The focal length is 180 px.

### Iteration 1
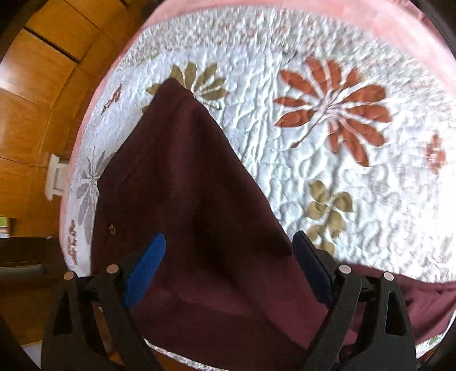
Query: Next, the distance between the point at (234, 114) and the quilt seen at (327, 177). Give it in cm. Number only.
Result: 12.2
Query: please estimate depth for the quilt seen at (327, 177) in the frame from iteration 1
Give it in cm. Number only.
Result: 15.9
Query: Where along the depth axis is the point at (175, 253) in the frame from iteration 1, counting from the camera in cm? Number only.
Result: 17.7

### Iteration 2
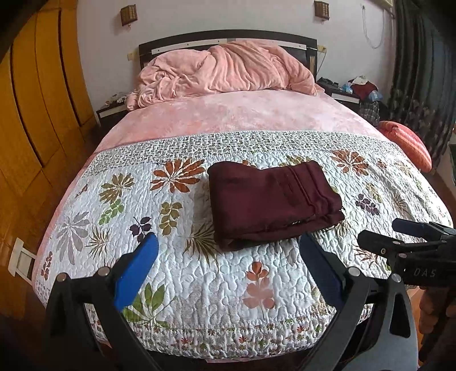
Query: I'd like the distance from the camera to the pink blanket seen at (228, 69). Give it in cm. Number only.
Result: 110.2

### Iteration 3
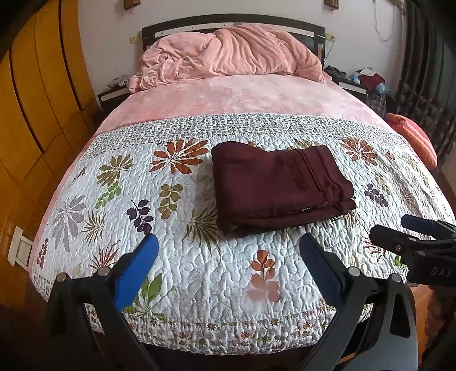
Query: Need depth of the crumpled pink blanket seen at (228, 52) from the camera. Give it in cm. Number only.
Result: 97.8
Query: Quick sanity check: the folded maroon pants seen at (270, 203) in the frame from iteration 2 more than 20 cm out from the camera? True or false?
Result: True
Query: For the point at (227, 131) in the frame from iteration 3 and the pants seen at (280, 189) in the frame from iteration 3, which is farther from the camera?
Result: point at (227, 131) in the frame from iteration 3
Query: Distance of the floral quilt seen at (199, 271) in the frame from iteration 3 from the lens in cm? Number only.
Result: 27.9
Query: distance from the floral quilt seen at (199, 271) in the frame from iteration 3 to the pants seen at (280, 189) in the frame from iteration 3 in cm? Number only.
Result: 20.4
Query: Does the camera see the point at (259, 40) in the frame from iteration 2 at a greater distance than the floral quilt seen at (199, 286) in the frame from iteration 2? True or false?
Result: True
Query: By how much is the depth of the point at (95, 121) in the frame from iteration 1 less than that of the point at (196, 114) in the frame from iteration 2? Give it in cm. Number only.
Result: 60.1
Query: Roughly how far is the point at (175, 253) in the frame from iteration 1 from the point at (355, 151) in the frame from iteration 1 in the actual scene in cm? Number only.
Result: 22.7
